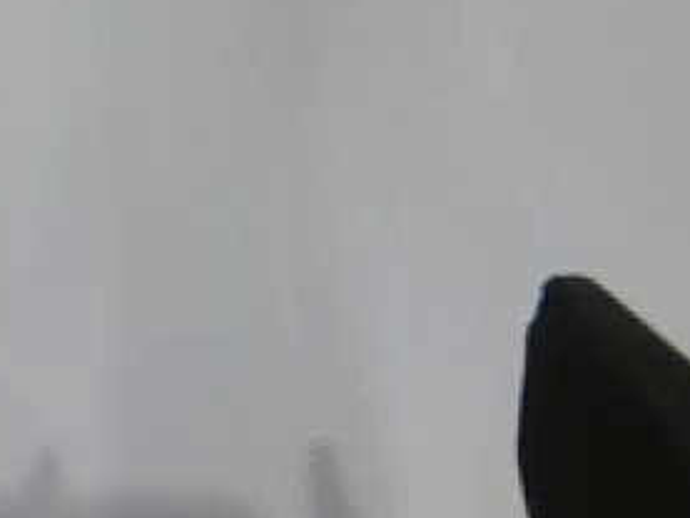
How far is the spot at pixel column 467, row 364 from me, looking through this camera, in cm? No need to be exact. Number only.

31

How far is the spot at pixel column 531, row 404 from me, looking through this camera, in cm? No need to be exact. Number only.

12

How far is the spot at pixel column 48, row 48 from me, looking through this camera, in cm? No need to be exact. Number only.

35

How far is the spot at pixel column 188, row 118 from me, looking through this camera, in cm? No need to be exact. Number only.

34

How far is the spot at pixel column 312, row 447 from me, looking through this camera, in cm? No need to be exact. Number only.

30

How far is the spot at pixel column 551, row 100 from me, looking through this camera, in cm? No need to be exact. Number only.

35

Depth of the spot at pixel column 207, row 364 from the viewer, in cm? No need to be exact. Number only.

30

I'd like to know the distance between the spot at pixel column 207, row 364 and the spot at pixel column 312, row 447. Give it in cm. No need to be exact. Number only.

3

